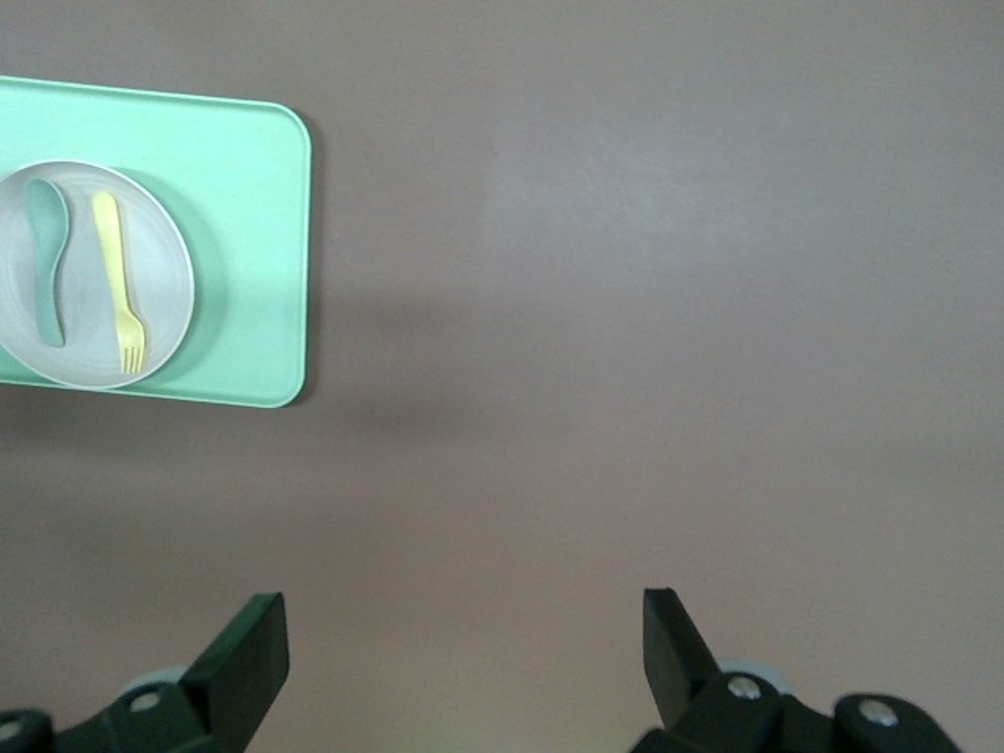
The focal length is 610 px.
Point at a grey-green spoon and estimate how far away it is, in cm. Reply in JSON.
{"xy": [47, 210], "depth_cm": 52.7}
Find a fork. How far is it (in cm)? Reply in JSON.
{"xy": [130, 330], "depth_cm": 54.9}
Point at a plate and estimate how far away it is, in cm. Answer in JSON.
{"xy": [159, 265], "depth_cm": 54.1}
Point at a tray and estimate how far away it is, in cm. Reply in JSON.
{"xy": [225, 163], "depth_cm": 52.3}
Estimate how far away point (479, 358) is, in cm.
55.5
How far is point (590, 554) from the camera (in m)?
0.593
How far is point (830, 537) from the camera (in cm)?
58.3
